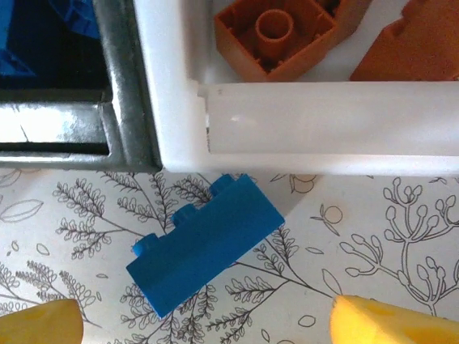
So if the blue lego at 176,263 were to go to where the white container at 319,125 is, what's that move in the camera's left/right, up/down and forward/back?
A. right: 4 centimeters, down: 4 centimeters and back: 2 centimeters
B. left: 4 centimeters, up: 4 centimeters and back: 2 centimeters
C. left: 4 centimeters, down: 4 centimeters and back: 2 centimeters
D. right: 4 centimeters, up: 4 centimeters and back: 2 centimeters

D.

Could you work out how the blue lego at 176,263 must move to reach the orange-brown lego at 270,40, in terms of the camera's left/right, up/down and forward/back?
A. right: 3 centimeters, down: 7 centimeters and forward: 1 centimeter
B. left: 3 centimeters, down: 7 centimeters and forward: 1 centimeter
C. right: 3 centimeters, up: 7 centimeters and forward: 1 centimeter
D. left: 3 centimeters, up: 7 centimeters and forward: 1 centimeter

C.

